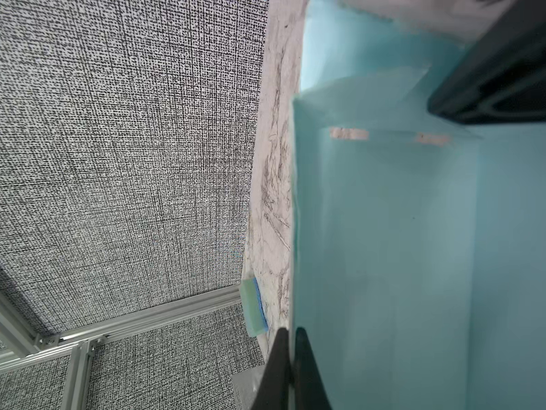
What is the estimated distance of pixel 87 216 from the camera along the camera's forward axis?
451 mm

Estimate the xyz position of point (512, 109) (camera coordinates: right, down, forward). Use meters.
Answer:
(0.074, -0.028, 0.066)

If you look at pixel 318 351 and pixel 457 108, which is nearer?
pixel 457 108

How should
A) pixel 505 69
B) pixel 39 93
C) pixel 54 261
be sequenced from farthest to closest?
pixel 54 261 → pixel 39 93 → pixel 505 69

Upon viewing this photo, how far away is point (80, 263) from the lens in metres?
0.495

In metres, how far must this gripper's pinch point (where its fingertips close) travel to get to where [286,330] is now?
0.008

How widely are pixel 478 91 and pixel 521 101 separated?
0.013 metres

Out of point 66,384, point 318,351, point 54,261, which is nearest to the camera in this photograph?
point 318,351

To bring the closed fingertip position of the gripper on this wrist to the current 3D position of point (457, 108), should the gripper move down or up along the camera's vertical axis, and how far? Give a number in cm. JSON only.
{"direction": "up", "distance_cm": 8.3}

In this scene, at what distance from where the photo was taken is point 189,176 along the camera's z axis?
0.483 m

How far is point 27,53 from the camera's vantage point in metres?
0.312

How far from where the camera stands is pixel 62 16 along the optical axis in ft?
1.004

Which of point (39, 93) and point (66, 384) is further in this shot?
point (66, 384)

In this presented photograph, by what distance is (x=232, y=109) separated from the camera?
43.1 cm

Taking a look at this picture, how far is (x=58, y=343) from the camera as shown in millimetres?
560

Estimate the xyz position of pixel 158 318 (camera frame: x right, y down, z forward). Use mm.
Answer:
(-307, 288, 637)

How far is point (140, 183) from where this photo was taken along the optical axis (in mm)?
453

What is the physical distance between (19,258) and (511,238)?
0.663 m

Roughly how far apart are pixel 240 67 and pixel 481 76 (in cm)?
39.8

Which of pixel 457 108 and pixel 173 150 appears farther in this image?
pixel 173 150

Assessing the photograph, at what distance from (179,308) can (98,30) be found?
1.962 ft

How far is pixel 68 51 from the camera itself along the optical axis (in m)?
0.324

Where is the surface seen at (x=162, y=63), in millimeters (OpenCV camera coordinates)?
(-165, -199, 364)

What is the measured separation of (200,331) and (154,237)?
0.961 ft

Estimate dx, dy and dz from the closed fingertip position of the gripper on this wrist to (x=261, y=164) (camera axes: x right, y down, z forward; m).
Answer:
(-0.025, -0.120, 0.323)

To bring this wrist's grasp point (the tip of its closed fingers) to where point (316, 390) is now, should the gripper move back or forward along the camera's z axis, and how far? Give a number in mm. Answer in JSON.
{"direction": "back", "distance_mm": 31}

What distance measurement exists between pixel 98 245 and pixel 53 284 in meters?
0.120
